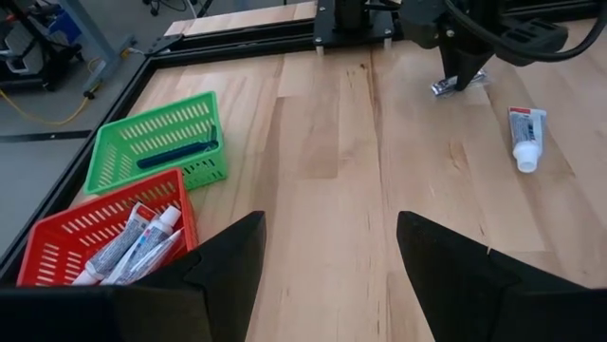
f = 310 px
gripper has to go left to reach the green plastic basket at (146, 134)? yes
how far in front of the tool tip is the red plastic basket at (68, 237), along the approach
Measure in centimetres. approx. 18.0 cm
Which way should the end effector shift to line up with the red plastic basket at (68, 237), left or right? left
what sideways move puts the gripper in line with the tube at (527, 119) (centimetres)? right by 23.2 cm
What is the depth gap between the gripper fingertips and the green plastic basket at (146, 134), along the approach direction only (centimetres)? approx. 29.8 cm
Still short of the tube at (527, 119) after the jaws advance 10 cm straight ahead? yes
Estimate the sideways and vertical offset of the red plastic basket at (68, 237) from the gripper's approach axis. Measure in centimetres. left by 26.0 cm; down by 11.6 cm
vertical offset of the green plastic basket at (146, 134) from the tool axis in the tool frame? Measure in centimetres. down by 3.3 cm
